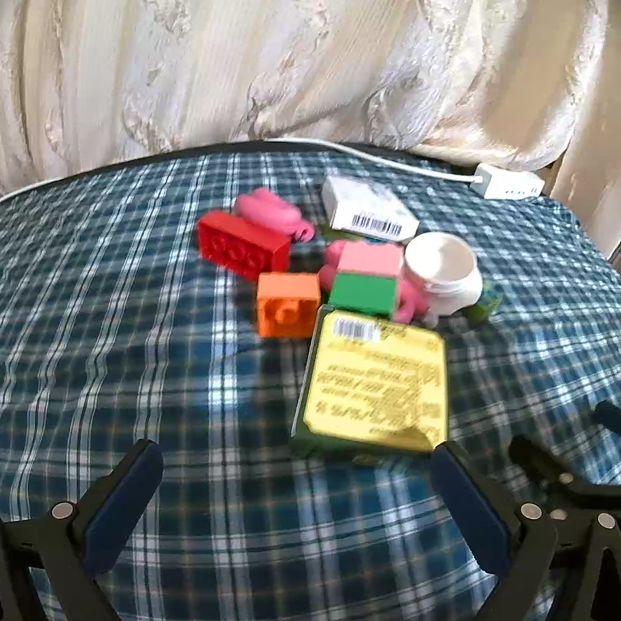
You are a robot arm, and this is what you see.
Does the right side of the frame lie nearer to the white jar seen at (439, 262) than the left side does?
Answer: Yes
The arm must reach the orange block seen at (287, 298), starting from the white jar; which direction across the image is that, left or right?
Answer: Left
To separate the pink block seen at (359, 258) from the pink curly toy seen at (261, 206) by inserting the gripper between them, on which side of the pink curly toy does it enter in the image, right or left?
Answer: Right
